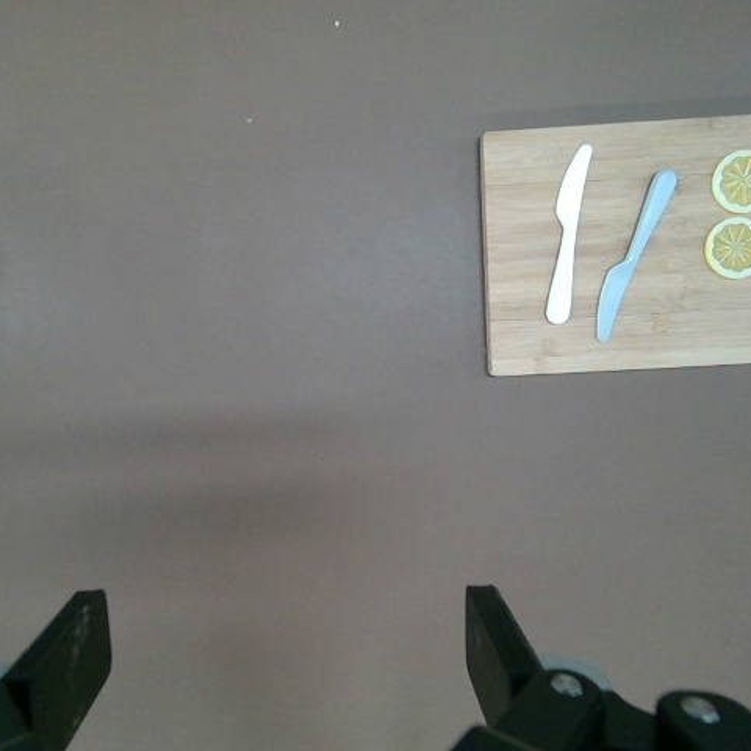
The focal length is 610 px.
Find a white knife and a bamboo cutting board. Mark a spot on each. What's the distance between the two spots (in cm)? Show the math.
White knife: pixel (571, 186), depth: about 58.3 cm
Bamboo cutting board: pixel (684, 316), depth: about 59.0 cm
Gap across the image: about 16.9 cm
Depth gap = 59.0 - 58.3 = 0.7 cm
Straight-line distance = sqrt(gap across the image^2 + depth gap^2) = sqrt(16.9^2 + 0.7^2) = 16.9 cm
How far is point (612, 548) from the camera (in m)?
0.625
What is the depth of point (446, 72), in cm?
59.2
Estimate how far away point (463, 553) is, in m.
0.632
